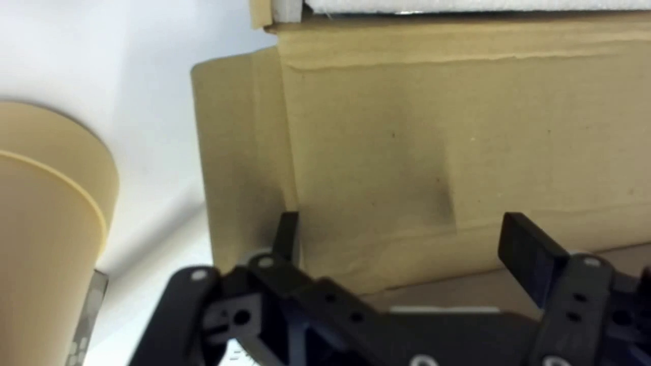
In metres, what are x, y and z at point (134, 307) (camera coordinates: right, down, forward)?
(-0.162, 0.102, 0.311)

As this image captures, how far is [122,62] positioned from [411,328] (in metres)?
0.200

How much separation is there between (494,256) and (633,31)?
137mm

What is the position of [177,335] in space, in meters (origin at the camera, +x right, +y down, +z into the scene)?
(-0.034, 0.034, 0.085)

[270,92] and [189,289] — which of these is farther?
[270,92]

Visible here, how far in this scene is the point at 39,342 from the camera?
148mm

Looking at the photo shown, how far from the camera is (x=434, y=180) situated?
175 millimetres

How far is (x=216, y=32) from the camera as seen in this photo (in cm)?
20.2

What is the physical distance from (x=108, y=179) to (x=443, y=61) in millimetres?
197

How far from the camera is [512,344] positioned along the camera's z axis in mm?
85

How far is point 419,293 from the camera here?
17.1cm

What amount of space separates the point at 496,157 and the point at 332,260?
0.308 feet

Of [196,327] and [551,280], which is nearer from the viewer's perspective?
[196,327]

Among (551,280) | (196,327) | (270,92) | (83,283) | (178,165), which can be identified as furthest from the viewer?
(178,165)

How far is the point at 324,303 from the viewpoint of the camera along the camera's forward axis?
0.090 meters

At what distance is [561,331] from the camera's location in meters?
0.079

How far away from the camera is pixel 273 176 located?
15.8 centimetres

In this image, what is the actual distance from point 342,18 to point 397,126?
0.053m

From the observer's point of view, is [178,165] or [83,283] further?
[178,165]

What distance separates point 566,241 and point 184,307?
0.187m

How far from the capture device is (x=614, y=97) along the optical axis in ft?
0.634

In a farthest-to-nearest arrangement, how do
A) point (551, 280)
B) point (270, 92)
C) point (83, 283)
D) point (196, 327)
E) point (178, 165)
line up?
point (178, 165) → point (83, 283) → point (270, 92) → point (551, 280) → point (196, 327)

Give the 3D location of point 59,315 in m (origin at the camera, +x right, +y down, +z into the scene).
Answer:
(-0.116, 0.057, 0.161)
